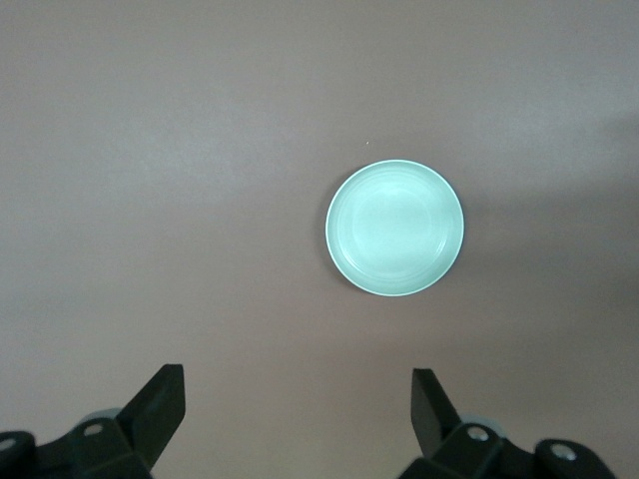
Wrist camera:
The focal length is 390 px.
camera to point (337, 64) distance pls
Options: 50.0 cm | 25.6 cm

50.0 cm

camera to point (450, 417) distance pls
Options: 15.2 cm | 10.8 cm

10.8 cm

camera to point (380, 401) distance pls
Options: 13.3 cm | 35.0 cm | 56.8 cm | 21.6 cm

56.8 cm

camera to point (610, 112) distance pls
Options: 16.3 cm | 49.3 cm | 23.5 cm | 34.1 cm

49.3 cm

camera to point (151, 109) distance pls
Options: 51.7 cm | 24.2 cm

51.7 cm

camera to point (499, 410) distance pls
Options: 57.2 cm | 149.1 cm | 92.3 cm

57.2 cm

